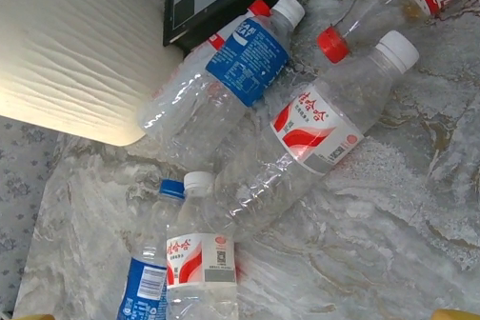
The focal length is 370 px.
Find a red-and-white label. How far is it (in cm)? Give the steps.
Location: (318, 136)
Endpoints: (288, 106), (341, 158)
Size in the image = sqrt((341 - 288)^2 + (158 - 106)^2) = 74 px
Real size: about 6.2 cm
Distance = focal length * real size / size in the image = 370 * 6.2 / 74 = 31.0 cm
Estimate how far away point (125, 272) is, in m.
0.515
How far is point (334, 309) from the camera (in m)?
0.315
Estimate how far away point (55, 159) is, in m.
0.744
